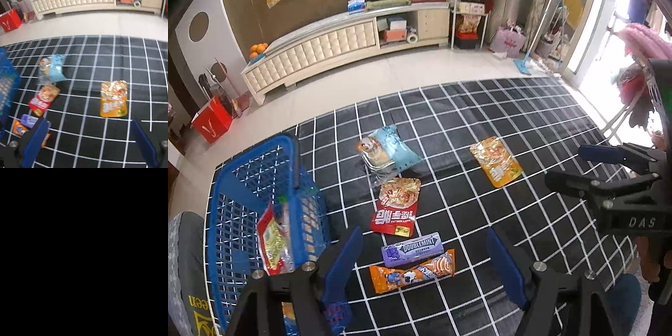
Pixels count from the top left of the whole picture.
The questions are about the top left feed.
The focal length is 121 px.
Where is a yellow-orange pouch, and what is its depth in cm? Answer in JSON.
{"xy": [113, 99], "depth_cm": 27.8}
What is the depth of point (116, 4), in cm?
123.0
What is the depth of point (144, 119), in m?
0.244
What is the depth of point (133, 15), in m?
1.217
